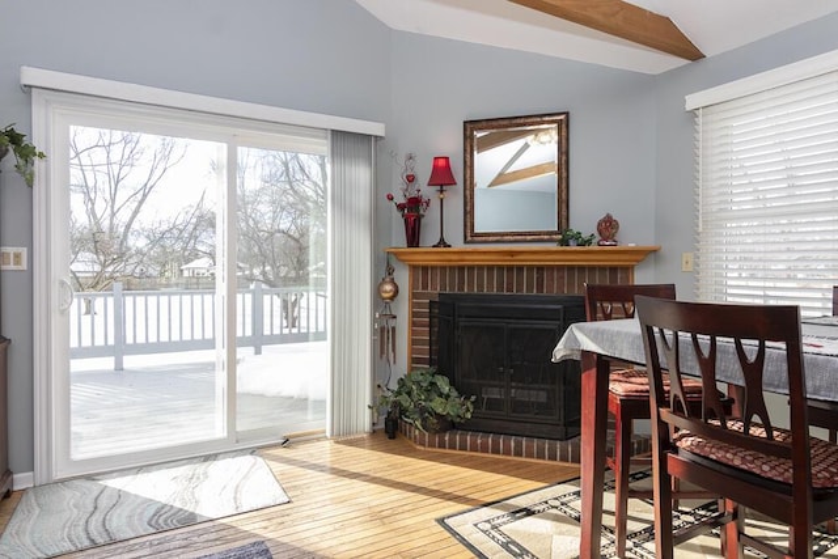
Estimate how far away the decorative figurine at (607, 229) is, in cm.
317.8
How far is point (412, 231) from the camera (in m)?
3.580
